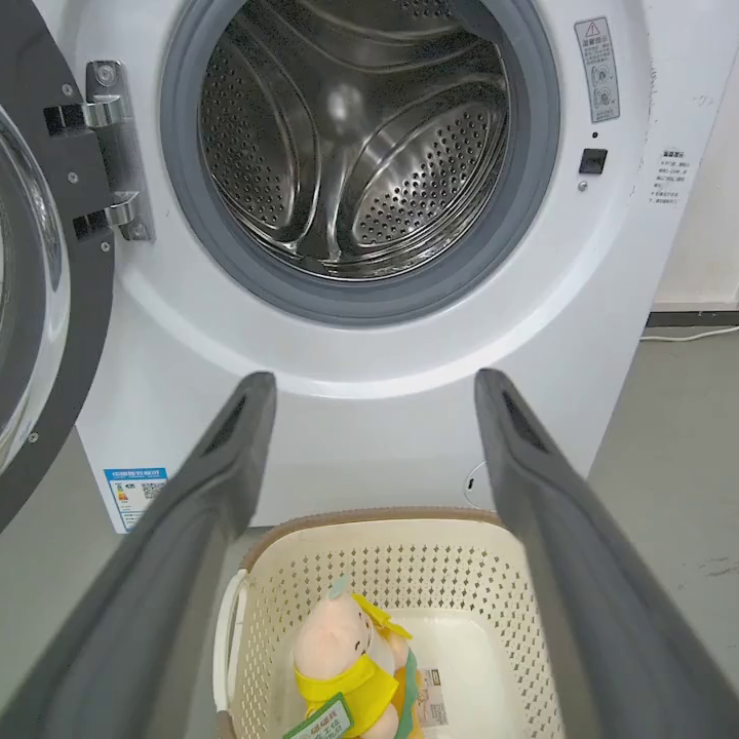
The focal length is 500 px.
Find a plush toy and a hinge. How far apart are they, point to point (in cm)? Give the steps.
Plush toy: at (352, 648), depth ≈ 39.9 cm
Hinge: at (106, 109), depth ≈ 37.1 cm
Gap in the image plane ≈ 46.0 cm
Depth gap = 39.9 − 37.1 = 2.8 cm
Straight-line distance = √(gap in the image plane² + depth gap²) = √(46.0² + 2.8²) = 46.1 cm
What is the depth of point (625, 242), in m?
0.47
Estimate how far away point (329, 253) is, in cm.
84.8
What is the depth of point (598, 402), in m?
0.58
